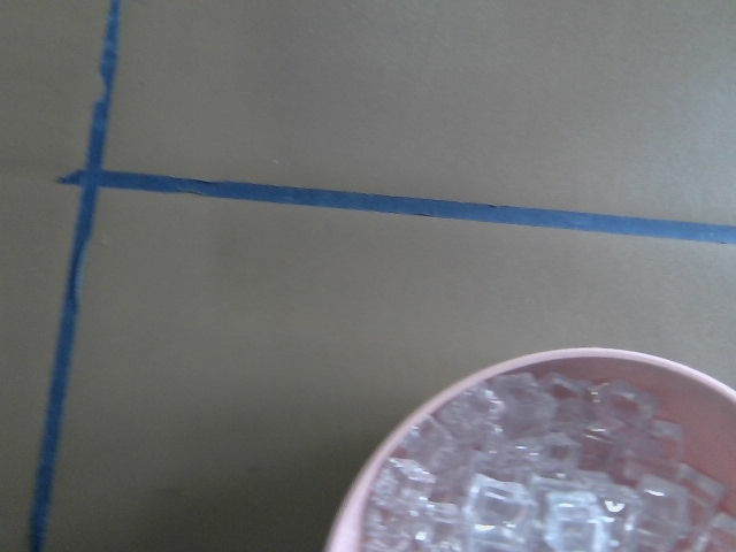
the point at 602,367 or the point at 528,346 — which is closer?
the point at 602,367

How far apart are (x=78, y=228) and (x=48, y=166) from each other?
39 millimetres

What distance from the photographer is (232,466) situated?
289 mm

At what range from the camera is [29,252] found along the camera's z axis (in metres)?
0.294

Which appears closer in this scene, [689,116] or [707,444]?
[707,444]

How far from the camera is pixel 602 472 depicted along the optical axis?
0.242 metres

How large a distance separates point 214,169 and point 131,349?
0.109m

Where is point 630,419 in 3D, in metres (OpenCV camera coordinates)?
(0.117, 0.065, 0.237)

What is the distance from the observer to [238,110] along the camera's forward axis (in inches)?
11.75

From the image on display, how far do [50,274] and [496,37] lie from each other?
28.3 centimetres

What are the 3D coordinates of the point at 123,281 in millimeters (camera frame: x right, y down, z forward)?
(-136, 4, 293)

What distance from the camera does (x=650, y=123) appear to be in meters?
0.300

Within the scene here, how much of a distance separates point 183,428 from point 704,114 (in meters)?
0.340

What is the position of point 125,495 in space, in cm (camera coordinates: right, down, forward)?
(-13.2, 12.0, 28.8)

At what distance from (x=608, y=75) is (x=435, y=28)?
10.2 cm

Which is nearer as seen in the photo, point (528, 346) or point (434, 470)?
point (434, 470)

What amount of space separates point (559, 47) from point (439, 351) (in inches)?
7.27

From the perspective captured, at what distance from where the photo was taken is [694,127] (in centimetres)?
30.0

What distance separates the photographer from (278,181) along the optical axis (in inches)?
11.69

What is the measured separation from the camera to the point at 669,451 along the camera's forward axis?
233 mm

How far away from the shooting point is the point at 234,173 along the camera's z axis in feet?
0.974
